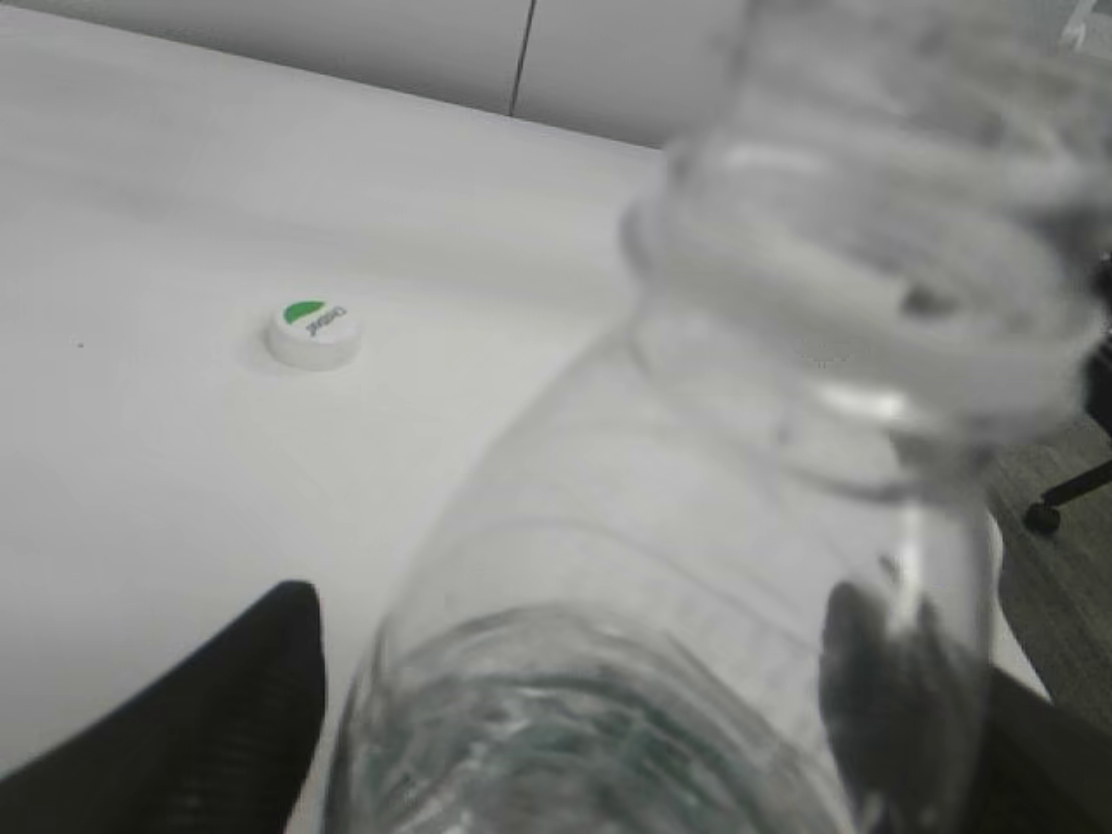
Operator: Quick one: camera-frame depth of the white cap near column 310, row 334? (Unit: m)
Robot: 0.316 metres
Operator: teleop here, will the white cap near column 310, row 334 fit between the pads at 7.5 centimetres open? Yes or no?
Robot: Yes
